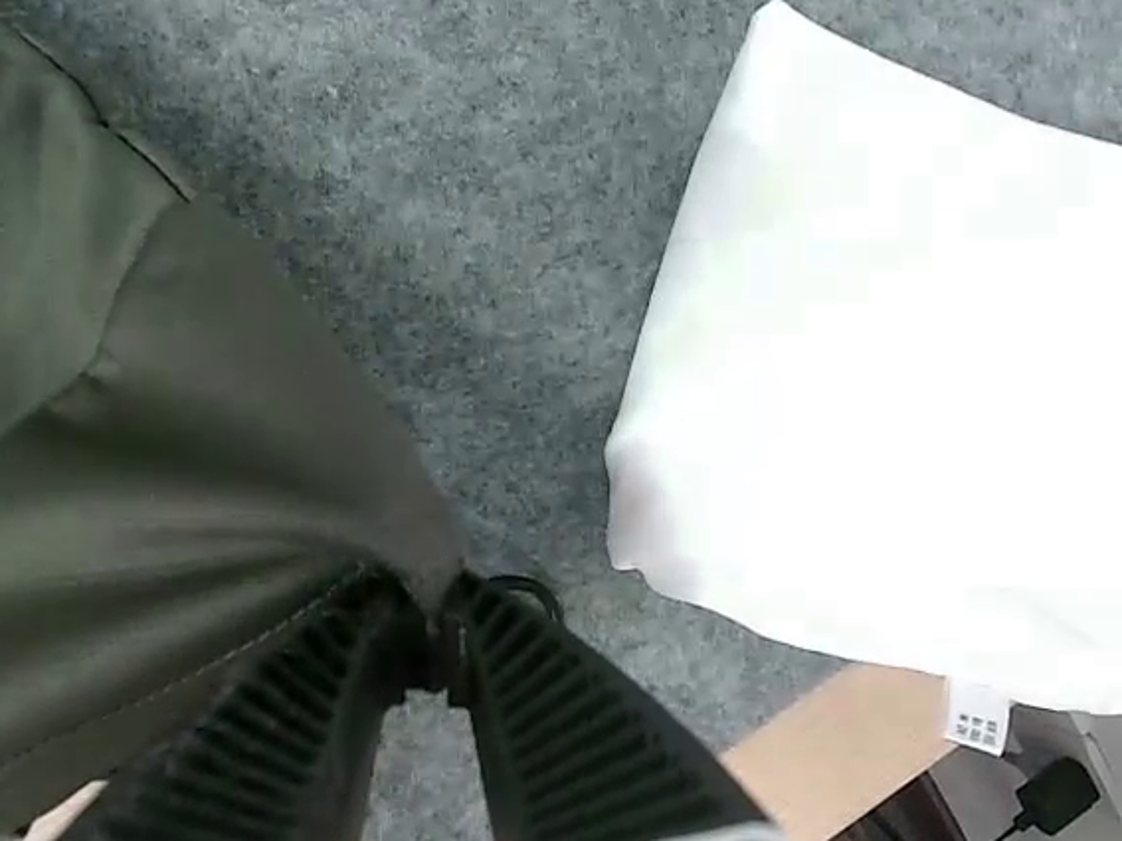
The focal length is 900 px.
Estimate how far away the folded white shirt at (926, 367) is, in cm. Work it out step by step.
Actual size ≈ 14.7 cm
Endpoints: (840, 655), (1004, 112)
Size in pixels = √((1004 − 840)² + (655 − 112)²) = 567 px
Distance from the camera = focal length × actual size ÷ size in pixels = 900 × 14.7 ÷ 567 = 23.3 cm
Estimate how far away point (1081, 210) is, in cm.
23.5
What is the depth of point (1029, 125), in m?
0.234
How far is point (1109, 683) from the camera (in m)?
0.246
